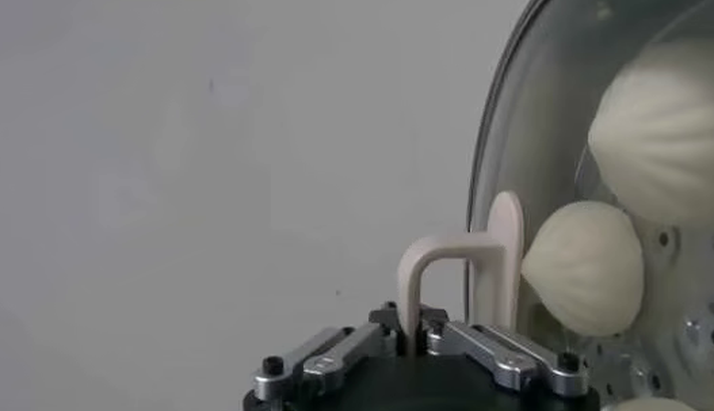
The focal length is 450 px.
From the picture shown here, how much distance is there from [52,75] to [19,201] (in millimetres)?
141

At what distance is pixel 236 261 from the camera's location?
0.494 metres

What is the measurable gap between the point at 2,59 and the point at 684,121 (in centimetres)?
60.8

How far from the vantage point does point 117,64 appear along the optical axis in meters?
0.483

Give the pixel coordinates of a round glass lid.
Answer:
[488,160]

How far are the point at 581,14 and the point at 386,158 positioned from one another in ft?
0.994

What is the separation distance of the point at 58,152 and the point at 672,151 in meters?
0.554

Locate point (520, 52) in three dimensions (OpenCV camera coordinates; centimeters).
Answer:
(8.4, -7.8, 22.3)

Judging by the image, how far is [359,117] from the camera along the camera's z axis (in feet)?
1.582

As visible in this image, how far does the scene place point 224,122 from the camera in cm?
48.0

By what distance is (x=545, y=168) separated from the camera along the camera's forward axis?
0.934 ft

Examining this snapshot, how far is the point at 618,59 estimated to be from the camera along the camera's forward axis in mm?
222

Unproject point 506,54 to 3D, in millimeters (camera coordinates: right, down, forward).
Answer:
(80, -81, 235)

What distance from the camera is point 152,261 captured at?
498 mm

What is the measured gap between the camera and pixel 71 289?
0.507 metres

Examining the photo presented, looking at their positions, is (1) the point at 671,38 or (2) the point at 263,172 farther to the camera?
(2) the point at 263,172

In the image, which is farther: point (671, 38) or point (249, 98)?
point (249, 98)

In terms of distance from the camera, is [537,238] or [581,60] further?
[537,238]
